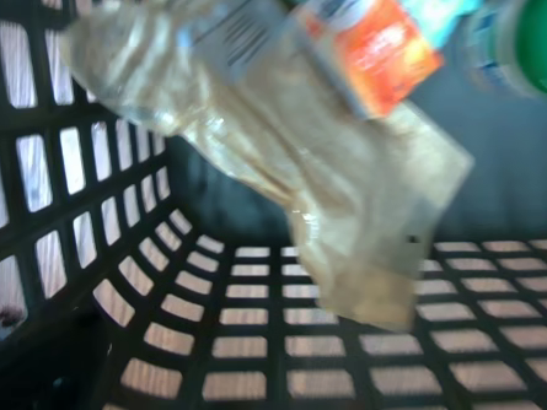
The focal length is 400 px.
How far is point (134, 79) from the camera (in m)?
0.171
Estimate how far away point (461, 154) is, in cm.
28.4
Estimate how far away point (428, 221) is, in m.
0.262
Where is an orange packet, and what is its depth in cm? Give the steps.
Location: (370, 42)
Edges: (332, 66), (403, 11)
Span in the image = √((403 − 332)² + (66 − 11)²) = 90 px
Actual span ≈ 4.6 cm
Distance from the camera = focal length × actual span / span in the image = 400 × 4.6 / 90 = 20.4 cm
